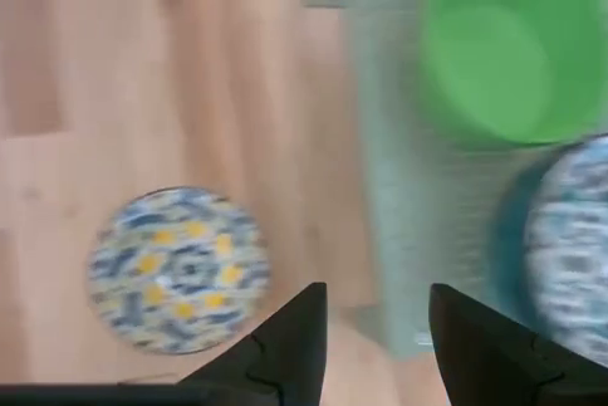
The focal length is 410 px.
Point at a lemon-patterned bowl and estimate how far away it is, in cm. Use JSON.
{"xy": [177, 270], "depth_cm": 33.8}
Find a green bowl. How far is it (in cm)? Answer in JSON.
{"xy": [520, 54], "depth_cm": 25.5}
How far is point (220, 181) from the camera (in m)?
0.36
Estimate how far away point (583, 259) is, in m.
0.19
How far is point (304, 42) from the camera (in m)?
0.39
